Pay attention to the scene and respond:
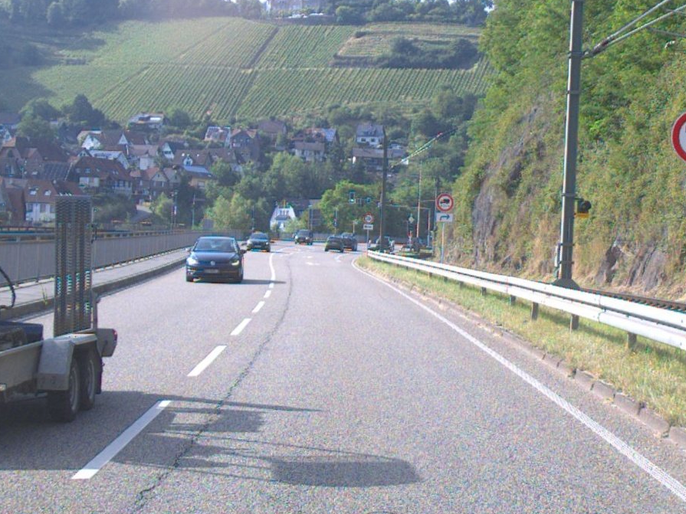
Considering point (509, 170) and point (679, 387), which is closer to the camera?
point (679, 387)

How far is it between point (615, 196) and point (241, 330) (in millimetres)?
31896

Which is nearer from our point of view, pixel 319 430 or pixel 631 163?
pixel 319 430

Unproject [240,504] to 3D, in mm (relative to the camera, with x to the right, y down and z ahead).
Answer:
(-587, 1351, 7161)

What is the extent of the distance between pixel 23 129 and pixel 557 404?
18.0ft

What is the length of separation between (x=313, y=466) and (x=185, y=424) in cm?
208

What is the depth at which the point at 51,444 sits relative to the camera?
9320mm

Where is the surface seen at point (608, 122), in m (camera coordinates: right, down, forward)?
(11.74, -5.63, 54.00)

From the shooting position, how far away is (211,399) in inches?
465

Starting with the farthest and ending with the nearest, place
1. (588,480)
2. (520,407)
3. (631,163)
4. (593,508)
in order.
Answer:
(631,163), (520,407), (588,480), (593,508)

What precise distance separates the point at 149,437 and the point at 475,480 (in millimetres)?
2901

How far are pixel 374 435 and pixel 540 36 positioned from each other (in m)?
68.4

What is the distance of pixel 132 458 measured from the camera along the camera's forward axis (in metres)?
8.65

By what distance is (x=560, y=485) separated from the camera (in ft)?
25.1

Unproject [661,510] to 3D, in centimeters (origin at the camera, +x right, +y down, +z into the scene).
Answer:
(179, 136, 690)

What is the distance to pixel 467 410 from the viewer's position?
11.1 m

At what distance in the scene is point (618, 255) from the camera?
49.1m

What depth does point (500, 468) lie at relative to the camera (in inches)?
327

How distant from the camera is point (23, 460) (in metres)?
8.60

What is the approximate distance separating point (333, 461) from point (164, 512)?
5.97 ft

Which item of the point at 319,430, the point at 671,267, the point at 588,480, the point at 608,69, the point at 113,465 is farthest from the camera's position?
the point at 608,69

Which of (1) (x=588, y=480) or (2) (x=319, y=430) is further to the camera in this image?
(2) (x=319, y=430)

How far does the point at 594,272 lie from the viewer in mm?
51232
